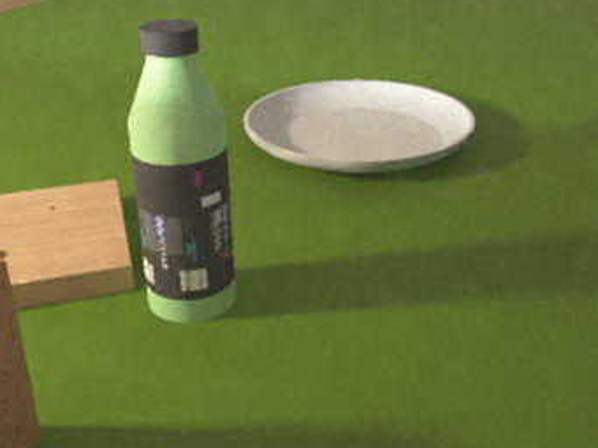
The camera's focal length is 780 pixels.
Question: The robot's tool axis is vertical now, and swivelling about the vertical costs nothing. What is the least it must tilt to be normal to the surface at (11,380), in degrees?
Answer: approximately 90°

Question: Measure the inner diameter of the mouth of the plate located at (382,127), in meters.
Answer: approximately 0.196m

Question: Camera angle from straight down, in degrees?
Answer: approximately 62°

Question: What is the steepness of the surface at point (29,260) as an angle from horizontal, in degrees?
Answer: approximately 0°

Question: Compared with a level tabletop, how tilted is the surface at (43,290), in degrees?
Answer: approximately 90°

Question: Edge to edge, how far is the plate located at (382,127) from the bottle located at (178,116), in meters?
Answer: approximately 0.147m

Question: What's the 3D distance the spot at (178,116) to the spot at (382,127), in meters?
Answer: approximately 0.344m

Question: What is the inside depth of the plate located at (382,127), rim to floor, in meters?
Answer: approximately 0.020m

